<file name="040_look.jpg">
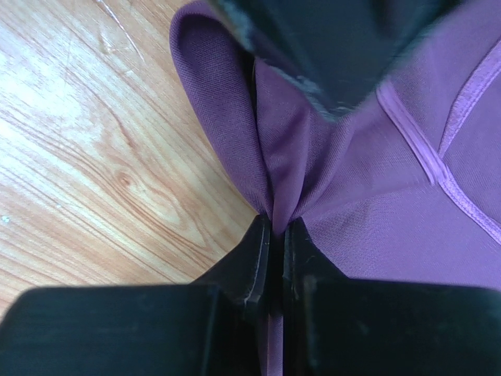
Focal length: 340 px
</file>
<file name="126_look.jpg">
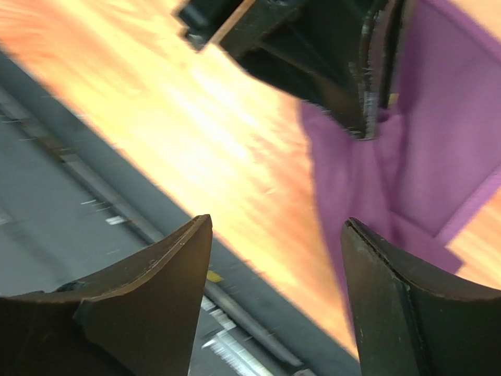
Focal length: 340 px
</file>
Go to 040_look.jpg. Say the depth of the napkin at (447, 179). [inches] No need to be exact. Estimated at 7 in.
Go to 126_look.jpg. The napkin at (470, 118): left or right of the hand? Pretty sure it's right.
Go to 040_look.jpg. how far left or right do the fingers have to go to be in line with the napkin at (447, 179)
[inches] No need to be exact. I'd say 4 in to the right.
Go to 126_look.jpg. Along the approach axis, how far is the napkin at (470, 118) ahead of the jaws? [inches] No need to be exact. 3 in forward.
